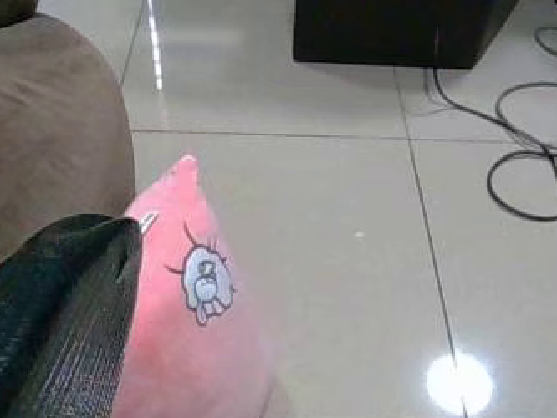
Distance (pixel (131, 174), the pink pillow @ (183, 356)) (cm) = 23.6
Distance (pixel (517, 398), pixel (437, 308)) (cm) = 16.2
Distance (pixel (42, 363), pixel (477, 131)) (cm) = 124.9
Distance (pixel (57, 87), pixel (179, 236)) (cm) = 23.1
